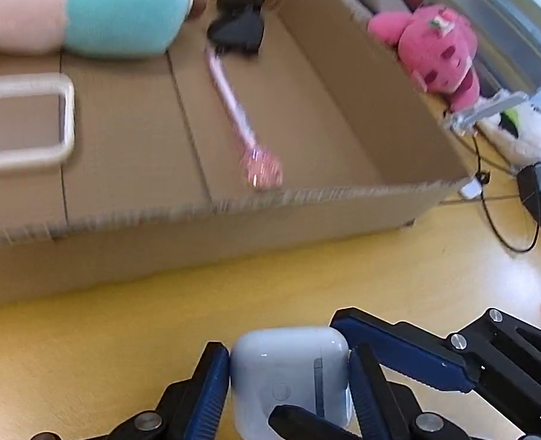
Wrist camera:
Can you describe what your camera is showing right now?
My black gripper is around a white, rounded object on a yellowish table, in front of a cardboard box with several items in it.
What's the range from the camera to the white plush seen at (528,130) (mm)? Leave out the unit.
513
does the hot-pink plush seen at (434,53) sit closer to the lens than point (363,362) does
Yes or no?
no
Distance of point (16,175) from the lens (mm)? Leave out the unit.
166
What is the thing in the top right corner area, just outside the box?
A pink plush toy
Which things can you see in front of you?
I can see a cardboard box with a few items in it, a pink plush toy, a white rounded object, some cables, a yellowish table and my black gripper.
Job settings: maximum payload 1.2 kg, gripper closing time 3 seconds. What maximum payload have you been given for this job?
1.2 kg
